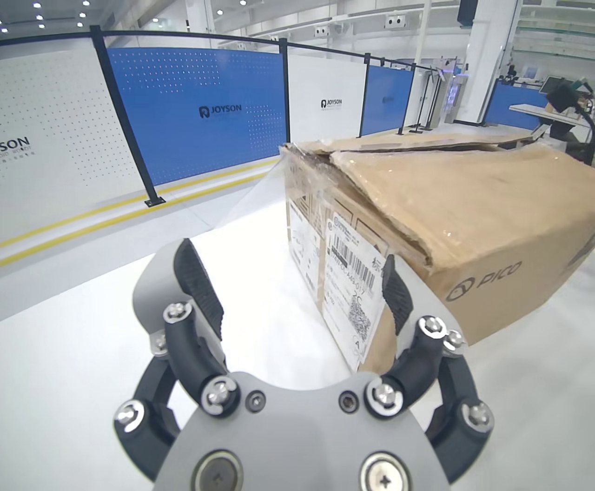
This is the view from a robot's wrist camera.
What's the depth to the spot at (350, 75) (centimeters)? Digits only. 269
300 centimeters: is the spot at (88, 162) farther than that from the camera? True or false? false
Checking: how far is the spot at (172, 116) from my camera right now (centimeters)? Digits only. 167
what is distance of the spot at (165, 186) to the camera
[centimeters] Digits only. 190
How much deeper does the spot at (215, 124) sit in the image than the spot at (143, 67) (centimeters)? Digits only. 50
Checking: how far is the spot at (127, 48) from my camera right now (centimeters)? Digits only. 131
What is the distance between the spot at (127, 48) and the spot at (350, 75), measured point to point (centimeters)? Digits only. 236
